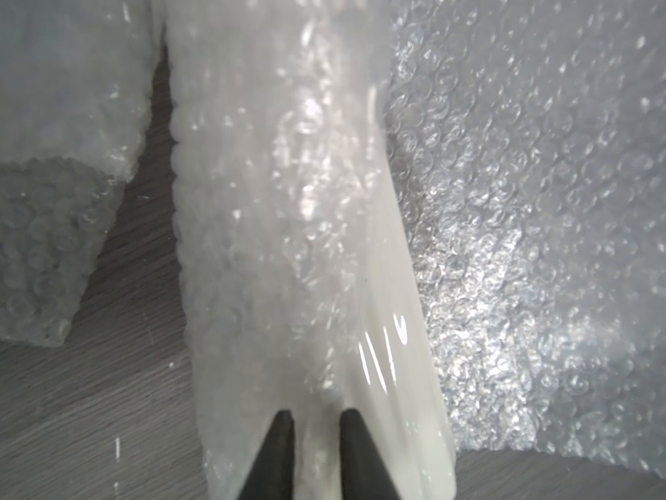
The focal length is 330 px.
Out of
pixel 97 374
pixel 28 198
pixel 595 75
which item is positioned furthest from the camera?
pixel 595 75

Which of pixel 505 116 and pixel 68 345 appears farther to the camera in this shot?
pixel 505 116

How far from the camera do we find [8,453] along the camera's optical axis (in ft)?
0.42

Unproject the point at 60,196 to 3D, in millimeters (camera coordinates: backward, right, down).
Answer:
(-113, -100, -18)

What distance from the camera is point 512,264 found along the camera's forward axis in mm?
158

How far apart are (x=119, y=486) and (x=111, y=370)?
50 millimetres

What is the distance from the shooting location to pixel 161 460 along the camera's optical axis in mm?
143

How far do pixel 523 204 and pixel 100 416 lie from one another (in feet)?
0.68

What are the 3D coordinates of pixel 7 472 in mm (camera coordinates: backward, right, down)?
(-128, -137, 87)

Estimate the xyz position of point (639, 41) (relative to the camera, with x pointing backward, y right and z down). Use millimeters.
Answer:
(-156, 138, -88)

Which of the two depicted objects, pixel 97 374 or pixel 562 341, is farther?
pixel 562 341

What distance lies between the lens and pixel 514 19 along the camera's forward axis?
0.478 ft

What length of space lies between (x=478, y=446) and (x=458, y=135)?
0.15 meters

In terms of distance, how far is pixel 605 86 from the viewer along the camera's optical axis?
15.5 centimetres

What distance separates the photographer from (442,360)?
0.520 feet

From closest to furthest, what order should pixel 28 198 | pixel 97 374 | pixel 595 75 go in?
pixel 28 198 < pixel 97 374 < pixel 595 75

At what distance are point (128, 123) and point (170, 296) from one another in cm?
7.7

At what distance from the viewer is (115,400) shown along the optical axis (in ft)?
0.45

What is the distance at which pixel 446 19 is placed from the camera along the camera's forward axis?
5.52 inches

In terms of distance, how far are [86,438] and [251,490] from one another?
0.375 feet

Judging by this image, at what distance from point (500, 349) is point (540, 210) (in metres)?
0.06

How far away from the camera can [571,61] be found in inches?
5.97

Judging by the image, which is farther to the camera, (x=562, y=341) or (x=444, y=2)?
(x=562, y=341)
